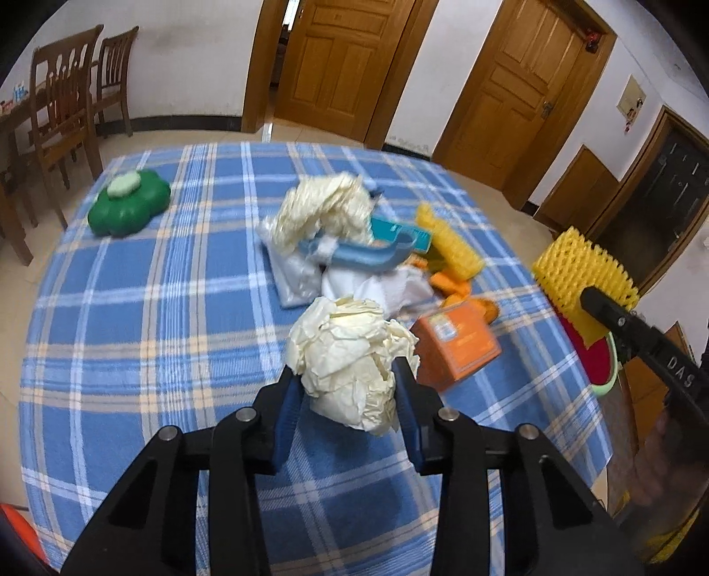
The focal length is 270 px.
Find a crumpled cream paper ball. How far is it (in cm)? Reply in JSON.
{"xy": [351, 354], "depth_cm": 10.0}
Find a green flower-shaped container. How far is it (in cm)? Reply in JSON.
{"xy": [128, 203], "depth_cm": 17.8}
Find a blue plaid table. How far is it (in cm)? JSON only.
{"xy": [133, 311], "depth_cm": 15.3}
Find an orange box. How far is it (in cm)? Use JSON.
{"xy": [457, 341], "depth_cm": 14.9}
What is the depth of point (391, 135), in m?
1.594
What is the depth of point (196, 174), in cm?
26.4
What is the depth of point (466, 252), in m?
0.247
